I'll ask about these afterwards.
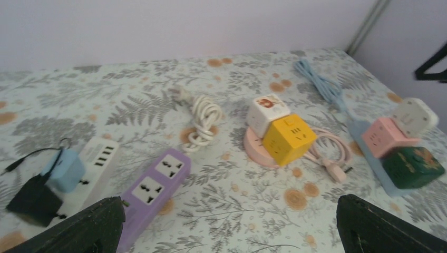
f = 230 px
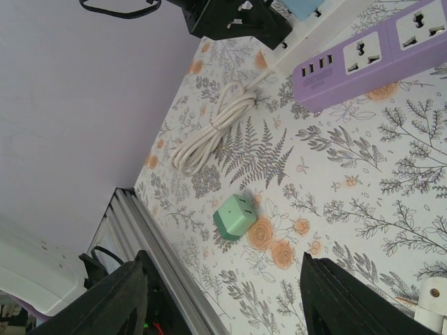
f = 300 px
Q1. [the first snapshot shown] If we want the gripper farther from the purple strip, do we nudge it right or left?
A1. right

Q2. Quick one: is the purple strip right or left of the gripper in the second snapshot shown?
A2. right

